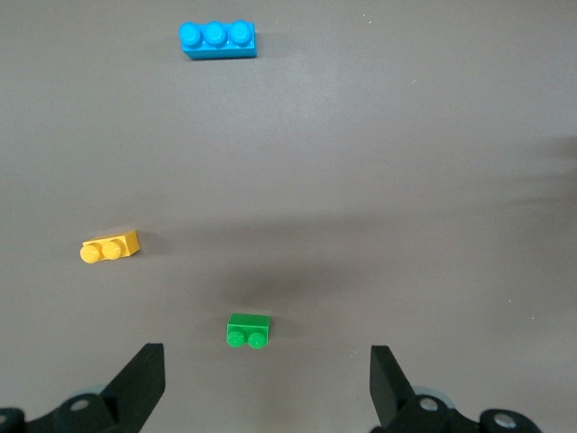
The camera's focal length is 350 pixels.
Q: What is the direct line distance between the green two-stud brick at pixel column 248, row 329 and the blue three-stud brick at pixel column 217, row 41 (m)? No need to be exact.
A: Approx. 0.40 m
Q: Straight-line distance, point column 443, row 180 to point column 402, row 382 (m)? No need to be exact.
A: Approx. 0.47 m
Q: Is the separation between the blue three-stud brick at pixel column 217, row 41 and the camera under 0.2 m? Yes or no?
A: No
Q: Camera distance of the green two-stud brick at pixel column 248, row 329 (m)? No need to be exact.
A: Approx. 0.53 m
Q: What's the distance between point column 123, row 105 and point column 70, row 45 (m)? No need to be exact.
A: Approx. 0.10 m
